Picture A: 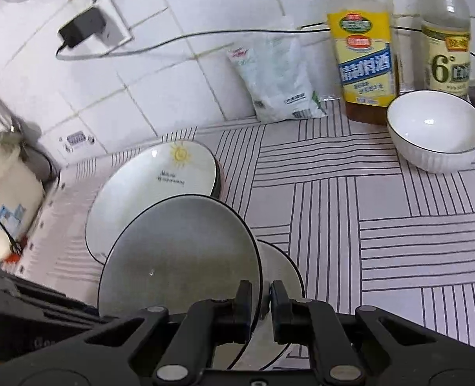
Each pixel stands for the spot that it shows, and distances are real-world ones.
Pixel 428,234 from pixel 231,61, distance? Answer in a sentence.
Taking depth into account, pixel 428,234 and pixel 231,61 are 335 millimeters apart.
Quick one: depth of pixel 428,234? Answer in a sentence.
The depth of pixel 428,234 is 238 millimeters.
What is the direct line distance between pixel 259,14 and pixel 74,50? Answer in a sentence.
The straight-line distance between pixel 259,14 and pixel 74,50 is 332 millimeters.
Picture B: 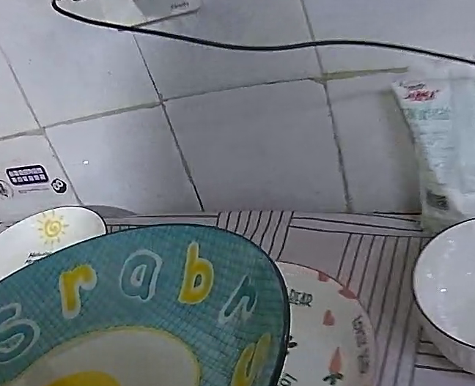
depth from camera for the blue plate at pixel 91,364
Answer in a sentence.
The blue plate at pixel 91,364 has a depth from the camera of 197 millimeters.
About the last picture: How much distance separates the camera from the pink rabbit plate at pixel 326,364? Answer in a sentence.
From the lens, the pink rabbit plate at pixel 326,364 is about 334 millimeters away.
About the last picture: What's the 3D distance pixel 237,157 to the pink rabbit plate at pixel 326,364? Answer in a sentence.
Pixel 237,157 and the pink rabbit plate at pixel 326,364 are 228 millimeters apart.
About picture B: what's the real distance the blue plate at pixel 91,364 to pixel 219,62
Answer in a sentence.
The actual distance between the blue plate at pixel 91,364 and pixel 219,62 is close to 315 millimeters.
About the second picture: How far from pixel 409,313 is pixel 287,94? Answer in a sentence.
In the real scene, pixel 287,94 and pixel 409,313 are separated by 202 millimeters, point to point.
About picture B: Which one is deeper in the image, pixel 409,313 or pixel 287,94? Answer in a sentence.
Of the pair pixel 287,94 and pixel 409,313, the one farther out is pixel 287,94.
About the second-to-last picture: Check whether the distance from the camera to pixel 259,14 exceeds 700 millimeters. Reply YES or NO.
NO
